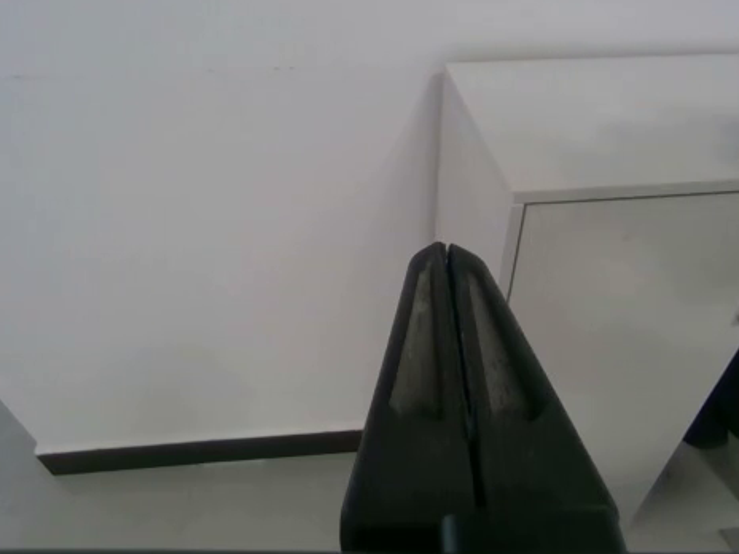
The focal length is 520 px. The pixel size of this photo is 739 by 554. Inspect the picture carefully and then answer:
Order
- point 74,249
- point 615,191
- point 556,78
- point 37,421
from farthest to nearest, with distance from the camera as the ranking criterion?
1. point 37,421
2. point 74,249
3. point 556,78
4. point 615,191

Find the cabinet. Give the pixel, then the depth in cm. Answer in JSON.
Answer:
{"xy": [645, 134], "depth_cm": 43.7}

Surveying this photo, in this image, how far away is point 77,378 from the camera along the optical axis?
2.879 ft

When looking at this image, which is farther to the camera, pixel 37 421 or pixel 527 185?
pixel 37 421

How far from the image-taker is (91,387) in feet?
2.935

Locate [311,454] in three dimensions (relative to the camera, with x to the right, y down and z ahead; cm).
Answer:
(-11.6, 35.6, 104.9)

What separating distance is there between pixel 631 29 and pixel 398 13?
0.863 feet

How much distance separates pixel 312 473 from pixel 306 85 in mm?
742

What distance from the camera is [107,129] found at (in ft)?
1.984

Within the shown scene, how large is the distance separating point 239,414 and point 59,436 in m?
0.331

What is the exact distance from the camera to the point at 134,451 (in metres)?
1.005

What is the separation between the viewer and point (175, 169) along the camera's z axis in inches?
25.25

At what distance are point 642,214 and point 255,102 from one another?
0.421 m

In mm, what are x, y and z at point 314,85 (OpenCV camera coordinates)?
(-60, -213, 584)

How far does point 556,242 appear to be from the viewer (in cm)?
40.7

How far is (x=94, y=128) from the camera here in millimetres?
604

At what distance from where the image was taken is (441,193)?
659 millimetres

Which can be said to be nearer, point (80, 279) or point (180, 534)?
point (80, 279)
